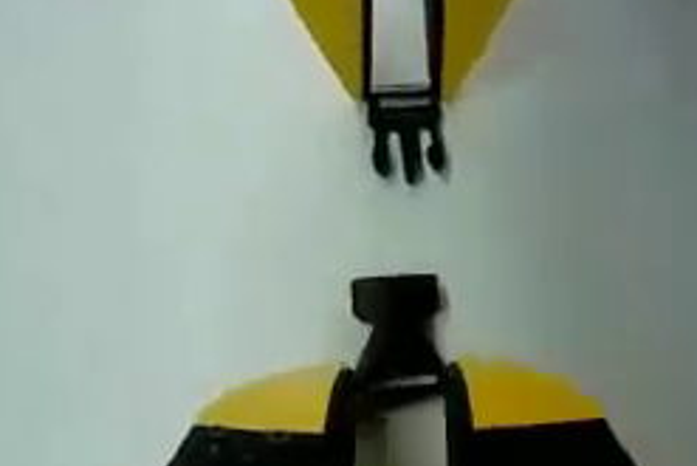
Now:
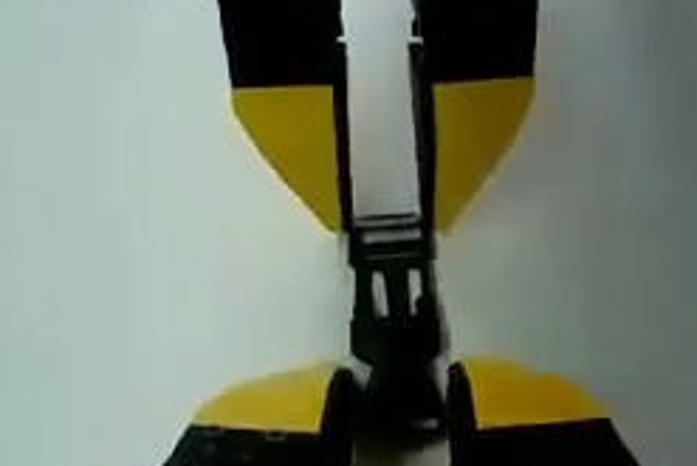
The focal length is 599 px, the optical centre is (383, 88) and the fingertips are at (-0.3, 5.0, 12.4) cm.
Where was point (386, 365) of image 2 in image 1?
[387, 326]
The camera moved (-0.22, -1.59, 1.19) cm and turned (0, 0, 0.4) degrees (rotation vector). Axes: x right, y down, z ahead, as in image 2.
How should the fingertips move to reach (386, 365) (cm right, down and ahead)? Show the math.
In image 1: (387, 326)
Lens distortion: too large to triangulate
Depth ≈ 12.3 cm
Right of the camera ≈ 0.1 cm
Down from the camera ≈ 6.1 cm
Offset = (right, down, depth) - fingertips = (0.1, 6.1, 12.3) - (-0.3, 5.0, 12.4) = (0.4, 1.1, -0.1) cm
Is that point where the fingertips would close? maybe
